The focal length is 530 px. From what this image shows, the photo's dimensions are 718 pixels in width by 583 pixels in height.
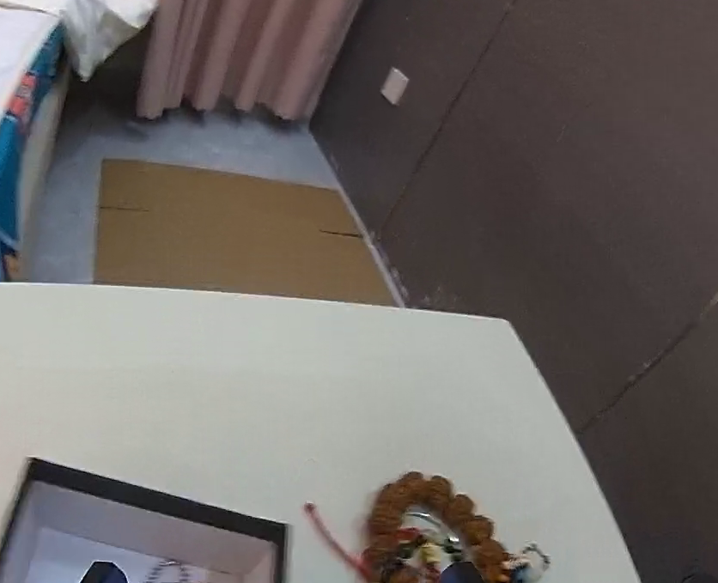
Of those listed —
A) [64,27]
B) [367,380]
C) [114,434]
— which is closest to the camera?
[114,434]

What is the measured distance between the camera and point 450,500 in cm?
29.1

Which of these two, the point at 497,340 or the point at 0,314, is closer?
the point at 0,314

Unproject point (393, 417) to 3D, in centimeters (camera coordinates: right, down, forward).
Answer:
(2.3, 8.1, 33.8)

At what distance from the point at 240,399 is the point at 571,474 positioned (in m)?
0.26

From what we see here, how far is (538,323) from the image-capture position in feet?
3.02

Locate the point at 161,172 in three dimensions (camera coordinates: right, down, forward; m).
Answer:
(-0.497, -0.333, 1.298)

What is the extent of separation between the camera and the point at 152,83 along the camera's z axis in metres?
1.31

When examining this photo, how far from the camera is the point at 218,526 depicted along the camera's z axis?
0.18 meters

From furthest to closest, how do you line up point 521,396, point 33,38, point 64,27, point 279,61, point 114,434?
point 279,61 > point 64,27 > point 33,38 > point 521,396 > point 114,434

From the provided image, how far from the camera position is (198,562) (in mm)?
202

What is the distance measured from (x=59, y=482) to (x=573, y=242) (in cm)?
87.2

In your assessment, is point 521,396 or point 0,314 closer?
point 0,314

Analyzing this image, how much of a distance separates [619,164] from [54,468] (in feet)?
2.92

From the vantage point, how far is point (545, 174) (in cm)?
93.9

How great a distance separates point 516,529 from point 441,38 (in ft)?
4.09

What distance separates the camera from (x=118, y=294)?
1.033ft

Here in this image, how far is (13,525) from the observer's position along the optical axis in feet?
0.46

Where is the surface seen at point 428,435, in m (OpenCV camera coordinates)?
(0.048, 0.093, 0.339)

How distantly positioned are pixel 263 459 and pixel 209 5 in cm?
146.5

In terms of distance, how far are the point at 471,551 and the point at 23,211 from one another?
2.222 ft

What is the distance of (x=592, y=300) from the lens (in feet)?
2.70

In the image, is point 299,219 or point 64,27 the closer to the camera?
point 64,27
